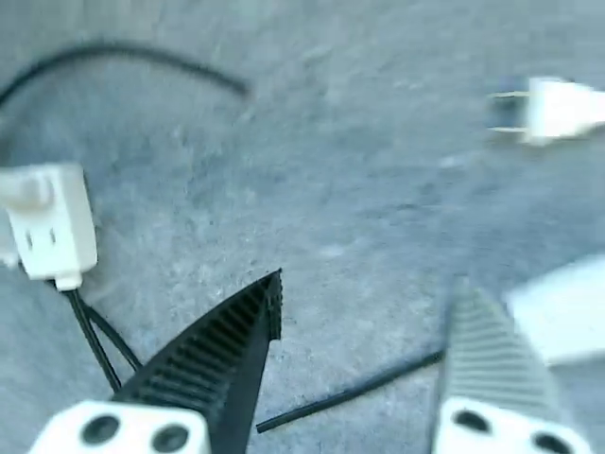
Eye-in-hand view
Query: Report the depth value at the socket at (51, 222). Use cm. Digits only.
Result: 18.8
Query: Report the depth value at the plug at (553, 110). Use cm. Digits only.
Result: 15.8
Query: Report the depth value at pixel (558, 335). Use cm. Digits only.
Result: 16.7
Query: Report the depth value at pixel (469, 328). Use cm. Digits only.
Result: 10.2
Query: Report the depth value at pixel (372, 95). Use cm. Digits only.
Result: 17.3
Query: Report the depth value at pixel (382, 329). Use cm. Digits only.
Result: 19.8
